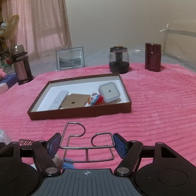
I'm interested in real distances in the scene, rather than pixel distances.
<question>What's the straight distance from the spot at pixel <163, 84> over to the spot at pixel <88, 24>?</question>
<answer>112.8 cm</answer>
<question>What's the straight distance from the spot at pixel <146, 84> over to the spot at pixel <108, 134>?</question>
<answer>34.6 cm</answer>
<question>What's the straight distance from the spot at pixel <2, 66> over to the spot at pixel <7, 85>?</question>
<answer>150.3 cm</answer>
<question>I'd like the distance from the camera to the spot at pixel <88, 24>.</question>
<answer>122.3 cm</answer>
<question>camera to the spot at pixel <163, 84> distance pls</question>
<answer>52.9 cm</answer>
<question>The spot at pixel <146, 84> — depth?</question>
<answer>53.0 cm</answer>
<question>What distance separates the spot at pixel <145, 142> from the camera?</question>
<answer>26.2 cm</answer>
